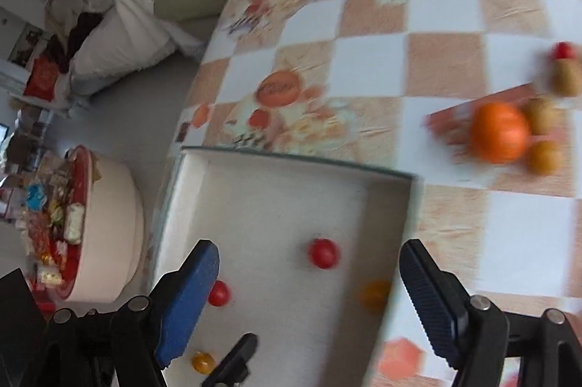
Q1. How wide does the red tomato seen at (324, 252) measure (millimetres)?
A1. About 21 mm across.

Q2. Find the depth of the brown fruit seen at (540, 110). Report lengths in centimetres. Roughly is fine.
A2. The depth is 13 cm.

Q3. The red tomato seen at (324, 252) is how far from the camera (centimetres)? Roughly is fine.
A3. 18 cm or so.

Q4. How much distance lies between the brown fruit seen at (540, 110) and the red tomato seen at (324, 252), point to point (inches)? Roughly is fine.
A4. The distance is about 7 in.

